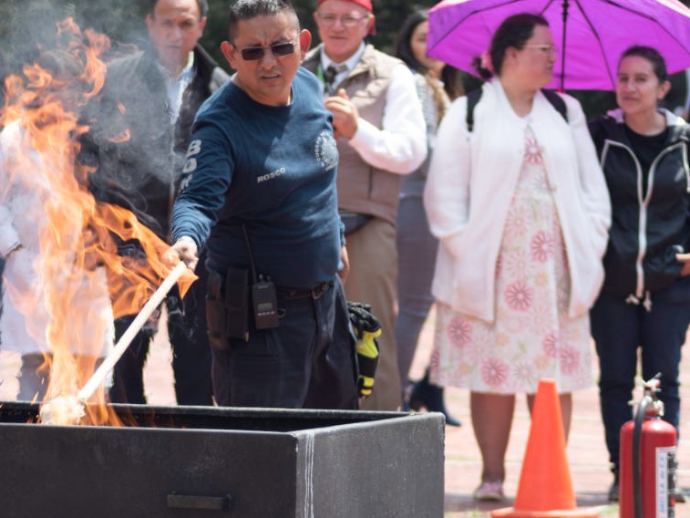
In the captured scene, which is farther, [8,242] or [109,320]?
[8,242]

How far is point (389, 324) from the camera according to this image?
1659cm

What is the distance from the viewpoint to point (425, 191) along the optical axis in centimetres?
1656

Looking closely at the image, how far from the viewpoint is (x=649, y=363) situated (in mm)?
16332

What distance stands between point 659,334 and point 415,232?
3.99 meters

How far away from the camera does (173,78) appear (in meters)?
15.0

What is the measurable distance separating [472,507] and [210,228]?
605cm

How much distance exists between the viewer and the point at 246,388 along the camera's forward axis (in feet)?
36.2

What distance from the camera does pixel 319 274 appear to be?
1099cm

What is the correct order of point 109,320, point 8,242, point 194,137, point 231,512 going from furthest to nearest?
point 8,242, point 109,320, point 194,137, point 231,512

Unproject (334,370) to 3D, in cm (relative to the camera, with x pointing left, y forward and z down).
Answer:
(4, 1153, 36)

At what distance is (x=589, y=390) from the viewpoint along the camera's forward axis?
24530mm

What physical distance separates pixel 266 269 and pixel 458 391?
13846 millimetres

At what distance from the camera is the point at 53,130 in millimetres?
10873

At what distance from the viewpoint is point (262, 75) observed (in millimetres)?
10635

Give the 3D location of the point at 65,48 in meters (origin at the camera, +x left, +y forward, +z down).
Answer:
(1.18, 14.97, -0.89)

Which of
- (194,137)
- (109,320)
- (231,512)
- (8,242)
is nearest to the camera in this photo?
(231,512)

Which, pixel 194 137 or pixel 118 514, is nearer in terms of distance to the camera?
pixel 118 514

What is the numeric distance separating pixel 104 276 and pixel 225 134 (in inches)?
118

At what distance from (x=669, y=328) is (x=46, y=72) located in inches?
199

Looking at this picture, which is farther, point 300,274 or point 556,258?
point 556,258

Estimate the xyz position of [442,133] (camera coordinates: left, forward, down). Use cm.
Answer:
(-45, 1648, -58)

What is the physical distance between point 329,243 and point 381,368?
5.58 m
